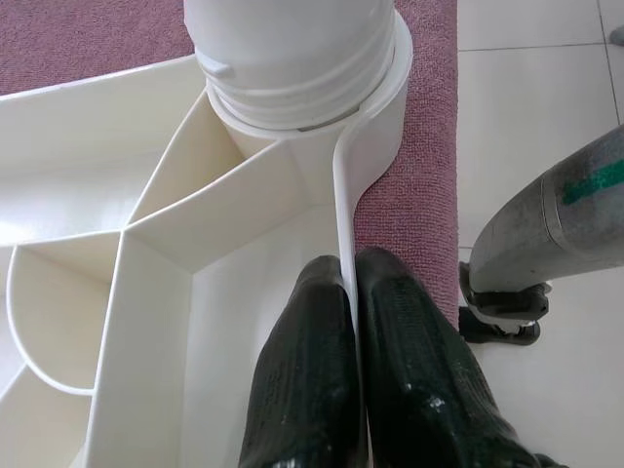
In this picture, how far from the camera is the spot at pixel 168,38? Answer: approx. 22.1 centimetres
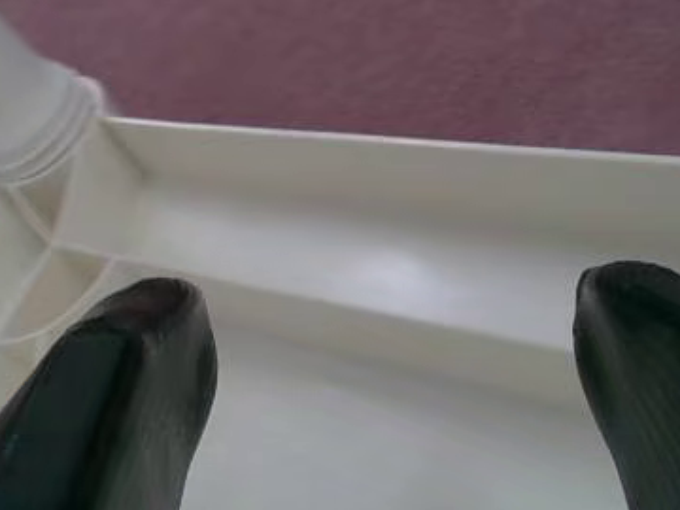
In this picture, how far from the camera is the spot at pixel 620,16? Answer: approx. 26.8 centimetres
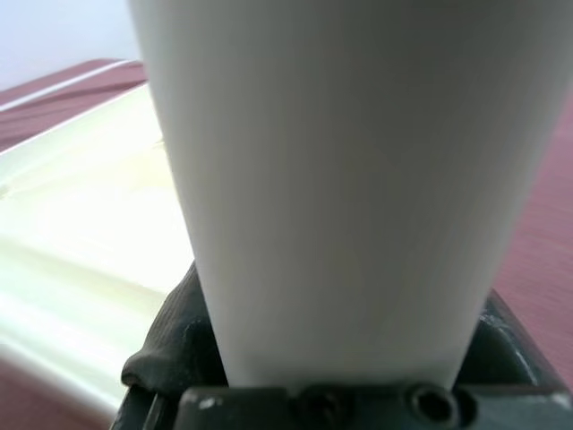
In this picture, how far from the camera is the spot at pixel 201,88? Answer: approx. 5.0 centimetres
